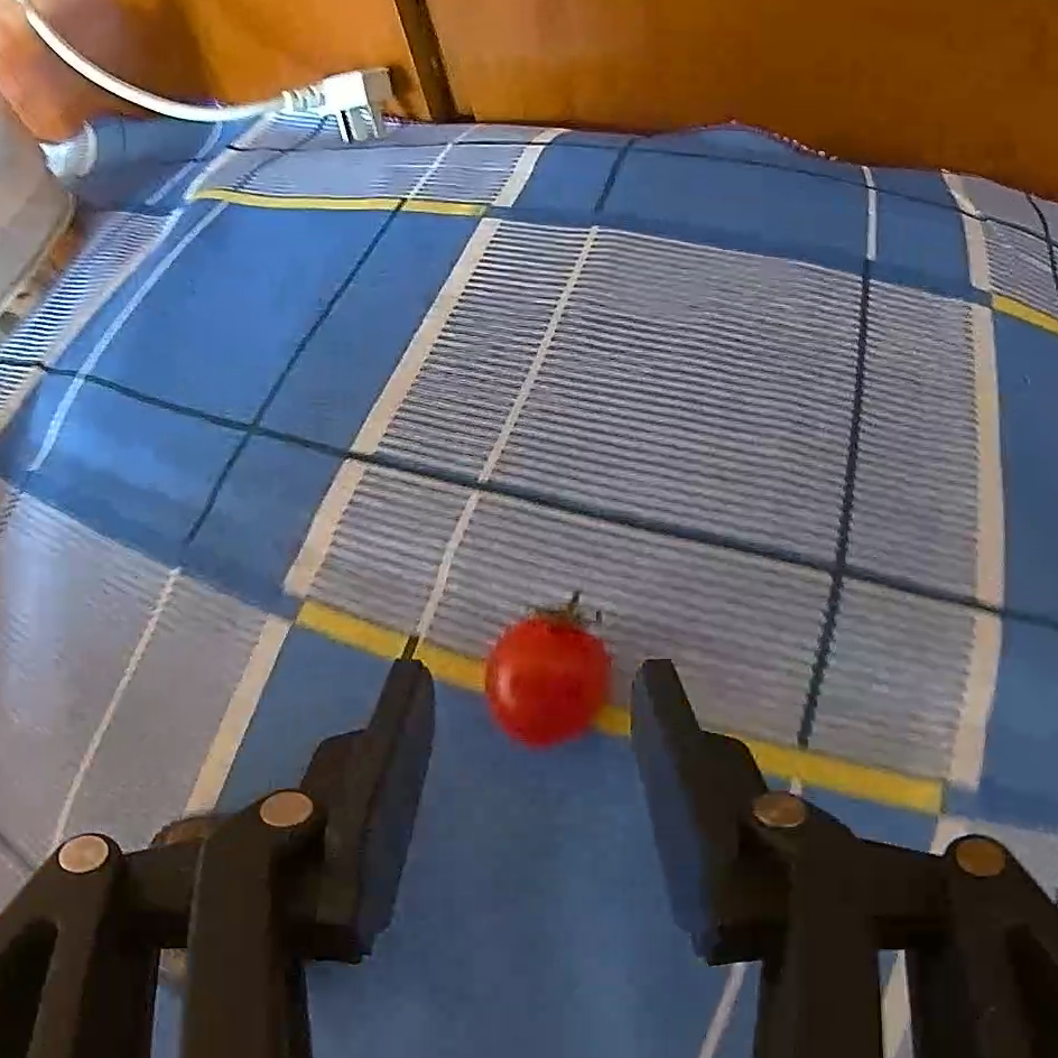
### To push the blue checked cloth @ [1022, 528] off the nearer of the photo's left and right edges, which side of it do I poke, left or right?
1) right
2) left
2

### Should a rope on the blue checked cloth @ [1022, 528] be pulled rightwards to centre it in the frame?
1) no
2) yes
1

